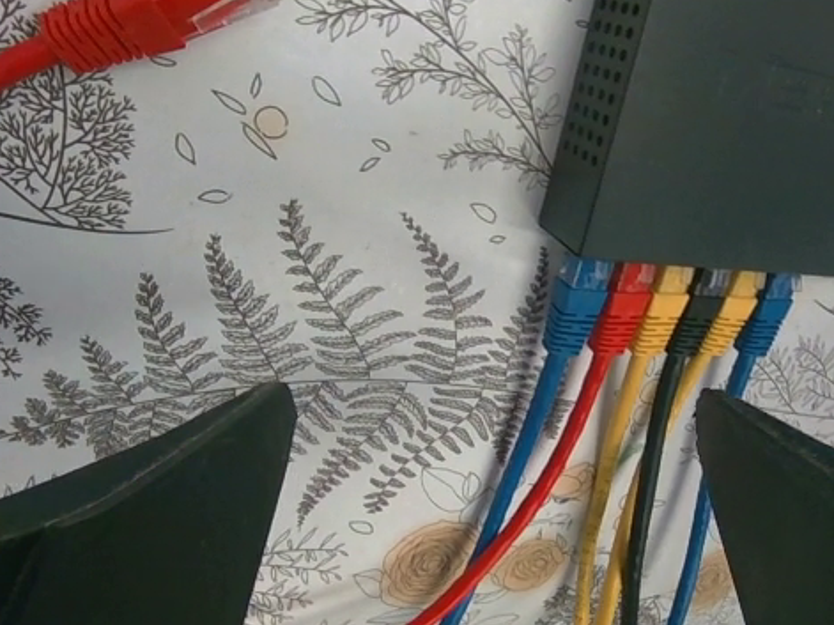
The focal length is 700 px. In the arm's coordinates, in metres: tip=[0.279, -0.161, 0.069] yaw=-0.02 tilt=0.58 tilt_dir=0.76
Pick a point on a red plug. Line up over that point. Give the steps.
Red plug: at (144, 13)
Going straight down, the gripper lands at: (413, 306)
Gap right in the image ≈ -0.052 m
Gap up in the image ≈ 0.077 m
Image right, in the arm's axes = (cos(yaw), sin(yaw)) = (cos(-0.02), sin(-0.02)) = (1.000, -0.020)
Image up, in the arm's axes = (-sin(yaw), cos(yaw)) = (0.020, 1.000)
Move = gap right × image right + gap up × image up = -0.052 × (1.000, -0.020) + 0.077 × (0.020, 1.000) = (-0.050, 0.078) m
New position = tip + move = (0.279, -0.161) + (-0.050, 0.078) = (0.229, -0.083) m
Distance to move = √((-0.050)² + 0.078²) = 0.093 m
Lined up to begin with (within 0.02 m)? 0.093 ≥ 0.02, so no
